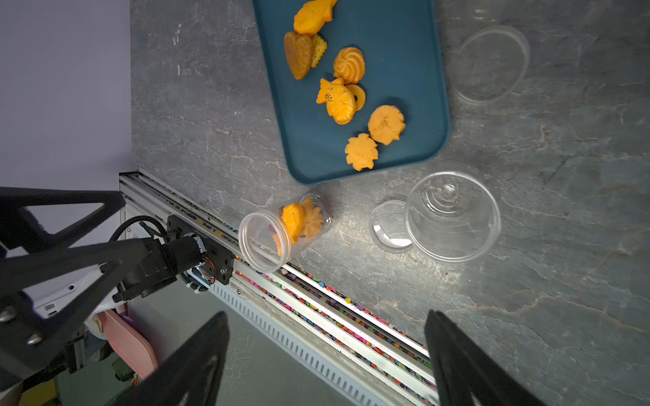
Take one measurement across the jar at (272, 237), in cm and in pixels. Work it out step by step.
Real size ≈ 13.5 cm
Edge pixels: (241, 251), (330, 212)
Size in the image = √((330 - 241)² + (251 - 212)²) = 97 px
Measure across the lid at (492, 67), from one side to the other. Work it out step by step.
Real size ≈ 6.5 cm
Edge pixels: (465, 40), (513, 88)
Size in the image = √((513 - 465)² + (88 - 40)²) = 68 px
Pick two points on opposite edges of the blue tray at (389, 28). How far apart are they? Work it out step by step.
Real size ≈ 22.5 cm
Edge pixels: (272, 93), (442, 62)
Size in the image = √((442 - 272)² + (93 - 62)²) = 173 px
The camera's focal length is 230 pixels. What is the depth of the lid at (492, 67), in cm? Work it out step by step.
Distance from the camera = focal length · real size / size in the image = 230 · 6.5 / 68 = 22.0 cm
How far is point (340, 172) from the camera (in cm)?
31.9
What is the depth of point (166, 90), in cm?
45.4
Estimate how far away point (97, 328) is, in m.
0.74
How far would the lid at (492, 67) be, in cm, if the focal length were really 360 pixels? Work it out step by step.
Distance from the camera = focal length · real size / size in the image = 360 · 6.5 / 68 = 34.4 cm
